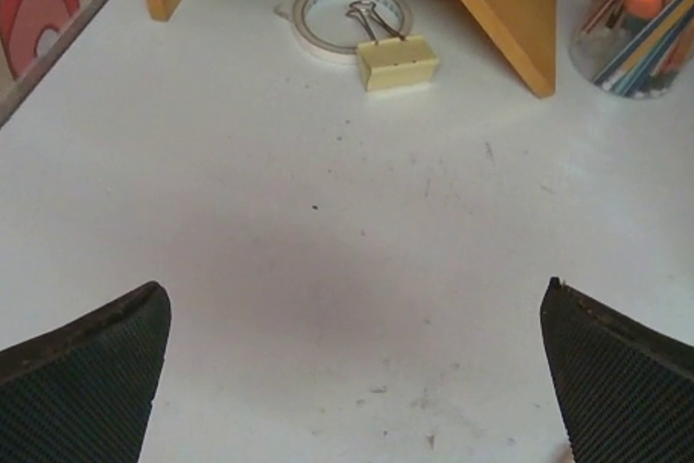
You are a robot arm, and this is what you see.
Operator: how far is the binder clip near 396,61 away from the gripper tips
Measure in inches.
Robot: 11.6 in
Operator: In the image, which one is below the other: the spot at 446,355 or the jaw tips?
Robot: the spot at 446,355
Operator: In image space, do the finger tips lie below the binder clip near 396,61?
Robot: yes
